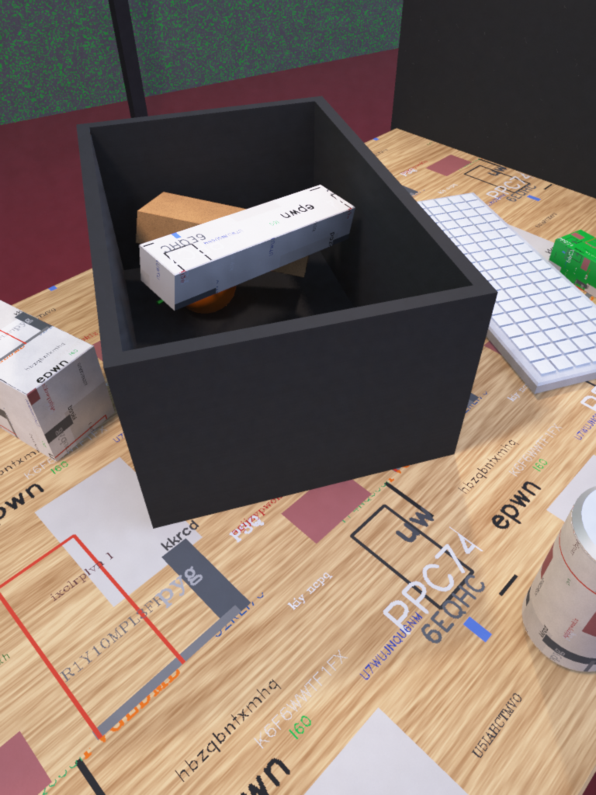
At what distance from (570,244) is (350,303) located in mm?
262

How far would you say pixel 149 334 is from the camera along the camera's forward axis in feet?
2.132

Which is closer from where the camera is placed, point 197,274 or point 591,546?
point 591,546

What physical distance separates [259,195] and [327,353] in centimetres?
37.8

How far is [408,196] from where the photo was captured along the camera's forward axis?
511 millimetres

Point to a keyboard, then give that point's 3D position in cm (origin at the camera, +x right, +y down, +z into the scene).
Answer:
(528, 297), at (25.1, -10.8, 67.2)

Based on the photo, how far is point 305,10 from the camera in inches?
128.45

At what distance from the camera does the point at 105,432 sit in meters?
0.557

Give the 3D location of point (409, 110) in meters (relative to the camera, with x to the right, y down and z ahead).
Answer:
(0.180, -0.463, 0.998)

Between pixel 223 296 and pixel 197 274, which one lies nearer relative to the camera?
pixel 197 274

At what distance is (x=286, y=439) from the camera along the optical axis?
18.01 inches

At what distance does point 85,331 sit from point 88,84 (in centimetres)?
282.9

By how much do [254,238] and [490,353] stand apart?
0.271 metres

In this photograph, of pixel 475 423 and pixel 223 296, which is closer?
pixel 475 423

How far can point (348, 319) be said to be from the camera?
396mm

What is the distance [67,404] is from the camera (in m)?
0.517

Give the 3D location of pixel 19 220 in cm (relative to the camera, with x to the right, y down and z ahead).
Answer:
(-102.0, -65.0, 226.7)

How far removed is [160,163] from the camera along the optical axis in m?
0.661
